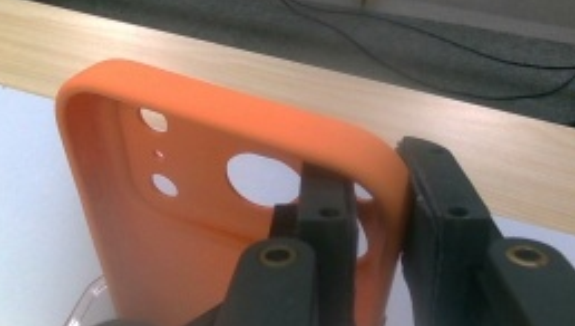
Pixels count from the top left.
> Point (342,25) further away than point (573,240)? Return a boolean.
True
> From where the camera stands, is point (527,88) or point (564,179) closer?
Point (564,179)
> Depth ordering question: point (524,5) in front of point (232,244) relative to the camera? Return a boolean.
False
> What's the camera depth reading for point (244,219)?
10.3 centimetres
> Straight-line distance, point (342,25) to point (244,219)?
142.1 centimetres
